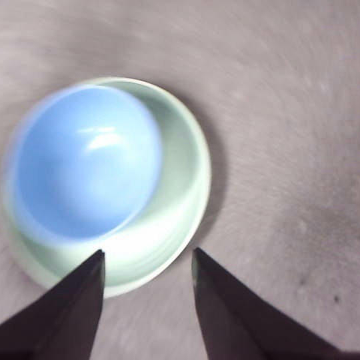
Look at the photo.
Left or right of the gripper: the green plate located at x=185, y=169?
Right, no doubt.

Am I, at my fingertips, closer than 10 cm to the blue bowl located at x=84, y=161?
no

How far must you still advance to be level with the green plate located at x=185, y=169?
About 17.1 cm, forward only.

